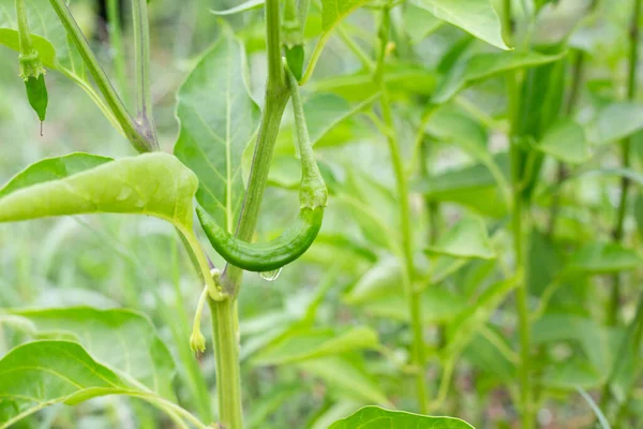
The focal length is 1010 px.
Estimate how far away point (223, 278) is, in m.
0.361
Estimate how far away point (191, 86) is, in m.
0.415
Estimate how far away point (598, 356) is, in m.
0.551
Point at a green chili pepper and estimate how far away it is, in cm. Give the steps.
Pixel: (299, 226)
Edges: (250, 269), (297, 85)
Size in the image = sqrt((297 - 250)^2 + (269 - 85)^2) = 190 px
Physical size: about 6.1 cm
Distance = focal length * physical size / size in the image = 1010 * 6.1 / 190 = 32.4 cm
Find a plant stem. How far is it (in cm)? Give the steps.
Pixel: (403, 220)
Edges: (384, 8), (425, 410)
Size in the image = sqrt((425 - 384)^2 + (410 - 8)^2) = 404 px
Physical size: about 20.4 cm
Distance = focal length * physical size / size in the image = 1010 * 20.4 / 404 = 51.0 cm
